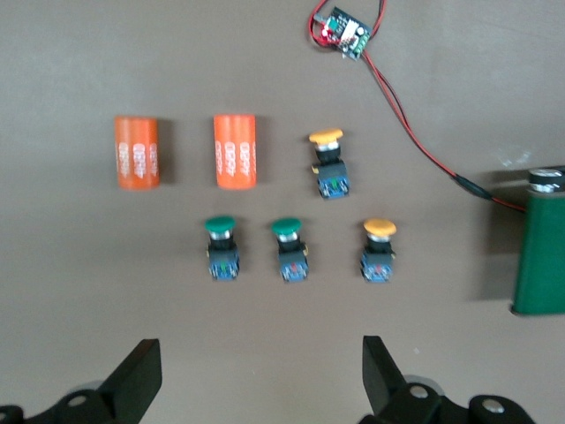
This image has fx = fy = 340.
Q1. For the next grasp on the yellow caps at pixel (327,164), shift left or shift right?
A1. Pretty sure it's right.

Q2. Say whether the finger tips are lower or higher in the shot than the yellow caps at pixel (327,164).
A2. In the shot, the finger tips appear lower than the yellow caps at pixel (327,164).

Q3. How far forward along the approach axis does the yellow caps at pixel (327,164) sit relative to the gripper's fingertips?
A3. About 250 mm along the axis.

